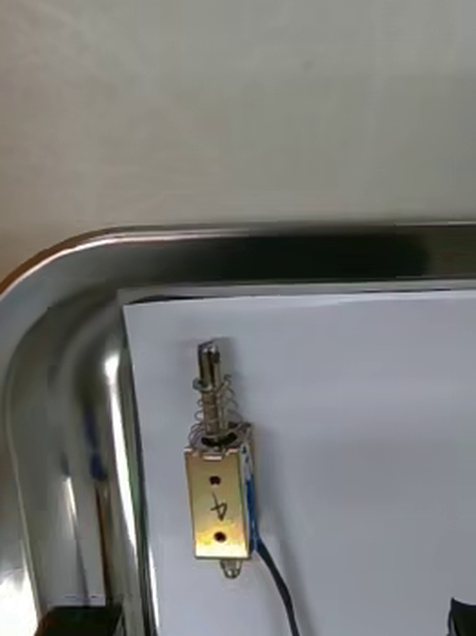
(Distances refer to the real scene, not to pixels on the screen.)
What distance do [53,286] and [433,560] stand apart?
124mm

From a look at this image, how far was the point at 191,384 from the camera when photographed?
0.175 m

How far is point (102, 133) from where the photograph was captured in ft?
0.519

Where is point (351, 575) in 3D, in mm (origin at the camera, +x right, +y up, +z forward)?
(31, -69, 192)

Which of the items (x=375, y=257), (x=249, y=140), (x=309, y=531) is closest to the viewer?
(x=375, y=257)

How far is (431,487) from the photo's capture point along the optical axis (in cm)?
18.4

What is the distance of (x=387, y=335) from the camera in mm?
171

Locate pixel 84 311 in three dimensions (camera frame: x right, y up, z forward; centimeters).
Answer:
(-3.3, 0.1, 15.6)

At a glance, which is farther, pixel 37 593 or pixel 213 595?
pixel 213 595

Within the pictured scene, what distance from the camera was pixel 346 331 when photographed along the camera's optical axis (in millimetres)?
170

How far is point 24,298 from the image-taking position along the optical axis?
14.0cm

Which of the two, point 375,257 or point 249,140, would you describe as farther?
point 249,140

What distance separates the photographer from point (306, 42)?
15.1 centimetres

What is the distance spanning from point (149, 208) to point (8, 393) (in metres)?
0.050

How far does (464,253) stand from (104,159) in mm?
81

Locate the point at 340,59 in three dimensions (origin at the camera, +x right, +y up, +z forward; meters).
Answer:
(0.022, 0.057, 0.152)

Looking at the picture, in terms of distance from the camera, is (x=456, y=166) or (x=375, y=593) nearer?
(x=456, y=166)

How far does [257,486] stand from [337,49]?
0.107 meters

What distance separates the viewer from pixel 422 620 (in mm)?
197

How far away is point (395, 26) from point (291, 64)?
0.078ft

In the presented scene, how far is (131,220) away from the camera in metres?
0.164

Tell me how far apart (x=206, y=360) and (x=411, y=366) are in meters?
0.050

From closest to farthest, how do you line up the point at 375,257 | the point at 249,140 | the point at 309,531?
1. the point at 375,257
2. the point at 249,140
3. the point at 309,531
